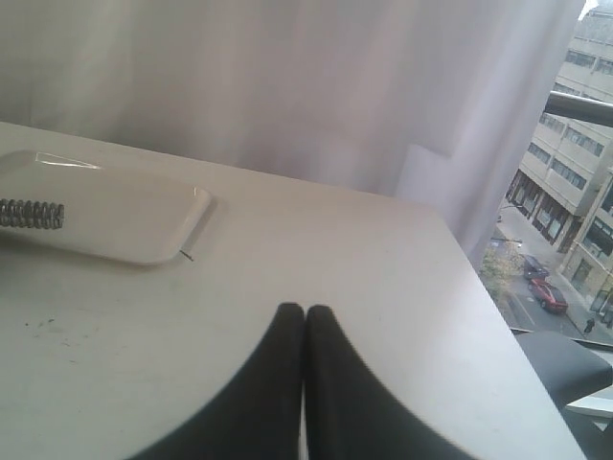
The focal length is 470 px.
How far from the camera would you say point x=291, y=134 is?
Somewhere near 727 millimeters.
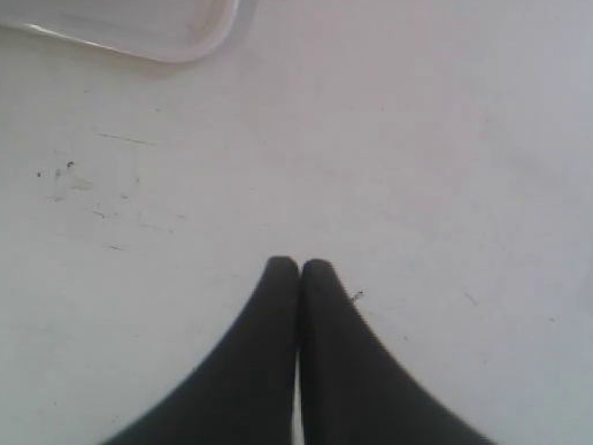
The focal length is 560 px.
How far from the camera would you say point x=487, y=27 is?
Somewhere near 295 millimeters.
